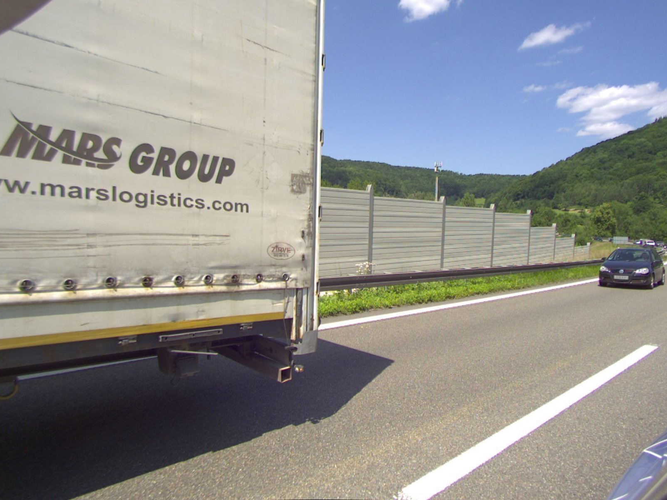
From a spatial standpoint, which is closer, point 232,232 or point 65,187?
point 65,187

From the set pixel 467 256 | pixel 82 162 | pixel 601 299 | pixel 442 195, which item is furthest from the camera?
pixel 467 256

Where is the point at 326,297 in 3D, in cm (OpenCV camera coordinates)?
(-17, 102, 928)

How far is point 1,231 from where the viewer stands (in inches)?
79.1

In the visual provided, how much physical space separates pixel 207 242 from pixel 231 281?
0.31 metres

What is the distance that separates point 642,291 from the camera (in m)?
13.7

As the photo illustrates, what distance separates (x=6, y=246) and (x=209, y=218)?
1.09 metres

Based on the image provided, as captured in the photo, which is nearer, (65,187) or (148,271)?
(65,187)

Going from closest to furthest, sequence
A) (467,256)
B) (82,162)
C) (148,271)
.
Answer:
(82,162) → (148,271) → (467,256)

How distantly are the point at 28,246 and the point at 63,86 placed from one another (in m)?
0.83

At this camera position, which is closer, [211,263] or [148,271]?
[148,271]

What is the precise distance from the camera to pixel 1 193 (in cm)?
201

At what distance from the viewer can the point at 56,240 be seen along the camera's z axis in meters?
2.17

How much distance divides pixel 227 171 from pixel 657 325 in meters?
8.65

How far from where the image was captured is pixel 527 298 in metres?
11.5

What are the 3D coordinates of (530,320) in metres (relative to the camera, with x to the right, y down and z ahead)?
(3.86, 1.33, 8.23)

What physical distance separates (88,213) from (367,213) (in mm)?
10736

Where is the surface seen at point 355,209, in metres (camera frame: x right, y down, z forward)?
(0.66, -1.17, 12.37)

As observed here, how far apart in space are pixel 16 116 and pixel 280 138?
5.36 feet

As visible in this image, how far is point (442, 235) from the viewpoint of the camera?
15.4 m

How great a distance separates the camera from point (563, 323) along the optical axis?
7960 mm

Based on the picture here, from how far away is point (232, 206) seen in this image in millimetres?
2849

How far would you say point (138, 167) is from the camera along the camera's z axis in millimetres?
2426
